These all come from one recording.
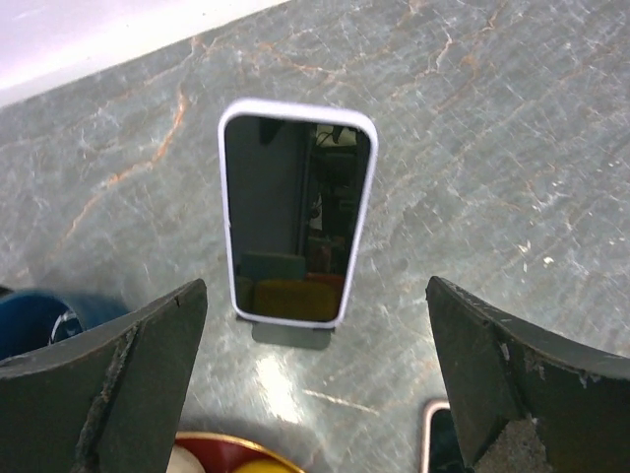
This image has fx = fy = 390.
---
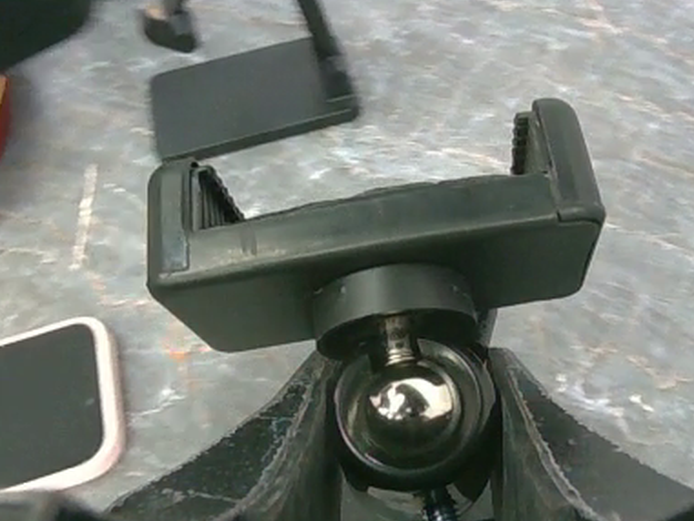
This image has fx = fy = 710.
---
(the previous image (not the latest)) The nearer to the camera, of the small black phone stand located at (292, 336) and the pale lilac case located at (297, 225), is the pale lilac case.
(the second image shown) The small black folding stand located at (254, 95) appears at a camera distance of 0.41 metres.
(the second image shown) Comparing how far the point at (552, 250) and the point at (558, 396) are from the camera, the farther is the point at (558, 396).
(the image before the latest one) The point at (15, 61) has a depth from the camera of 0.38 metres.
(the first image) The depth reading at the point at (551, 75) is 0.39 metres.
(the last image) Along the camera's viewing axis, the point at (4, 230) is 0.39 metres out.
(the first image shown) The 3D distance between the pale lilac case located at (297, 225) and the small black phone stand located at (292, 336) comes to 0.16 metres.
